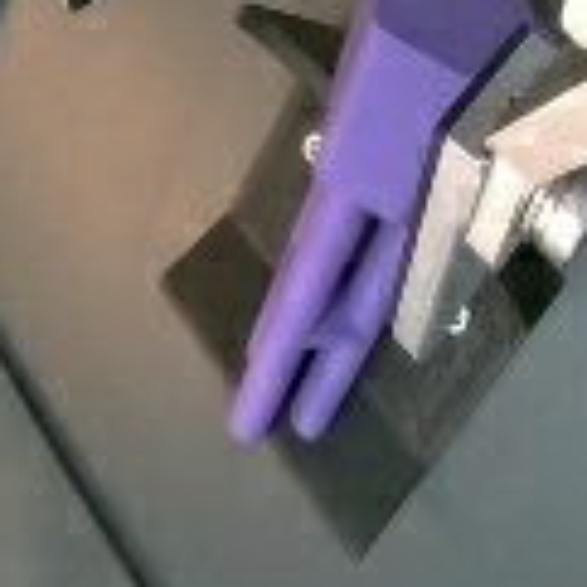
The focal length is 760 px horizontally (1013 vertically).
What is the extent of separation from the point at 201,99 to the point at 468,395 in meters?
0.154

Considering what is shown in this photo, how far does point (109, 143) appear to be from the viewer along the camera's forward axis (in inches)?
14.77

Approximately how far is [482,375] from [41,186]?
24.1 cm

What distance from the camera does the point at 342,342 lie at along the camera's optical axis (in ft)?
0.871

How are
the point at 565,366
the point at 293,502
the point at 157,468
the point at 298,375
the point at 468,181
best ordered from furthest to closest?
the point at 157,468 > the point at 293,502 > the point at 298,375 > the point at 565,366 > the point at 468,181

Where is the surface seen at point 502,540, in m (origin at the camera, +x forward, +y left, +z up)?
(0.310, -0.081, -0.073)

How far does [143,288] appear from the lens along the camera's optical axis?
376 millimetres

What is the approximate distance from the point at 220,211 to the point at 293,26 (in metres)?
0.095

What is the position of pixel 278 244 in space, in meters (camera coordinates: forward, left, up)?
(0.332, 0.007, 0.016)

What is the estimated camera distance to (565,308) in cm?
29.1

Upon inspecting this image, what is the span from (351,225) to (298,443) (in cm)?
10.5

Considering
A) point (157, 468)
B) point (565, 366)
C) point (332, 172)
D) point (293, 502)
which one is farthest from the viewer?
point (157, 468)

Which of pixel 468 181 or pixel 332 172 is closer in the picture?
pixel 468 181

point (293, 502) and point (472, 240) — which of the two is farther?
point (293, 502)

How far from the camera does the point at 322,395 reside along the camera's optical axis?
0.287 metres

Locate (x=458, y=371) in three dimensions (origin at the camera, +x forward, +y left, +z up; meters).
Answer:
(0.303, -0.063, -0.022)

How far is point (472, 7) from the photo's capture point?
199 millimetres

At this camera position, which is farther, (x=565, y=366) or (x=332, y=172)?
(x=565, y=366)

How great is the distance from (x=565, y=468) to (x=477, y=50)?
0.504 ft

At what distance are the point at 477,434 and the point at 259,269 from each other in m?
0.103

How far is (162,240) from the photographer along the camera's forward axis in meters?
0.367

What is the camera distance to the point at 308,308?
0.807 feet

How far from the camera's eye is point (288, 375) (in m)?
0.269
